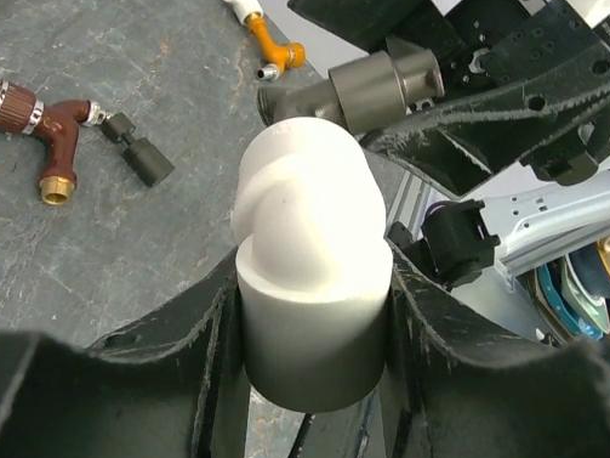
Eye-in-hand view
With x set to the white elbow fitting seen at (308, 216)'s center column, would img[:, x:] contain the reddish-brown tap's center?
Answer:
No.
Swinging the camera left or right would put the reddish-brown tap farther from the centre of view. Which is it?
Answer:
Right.
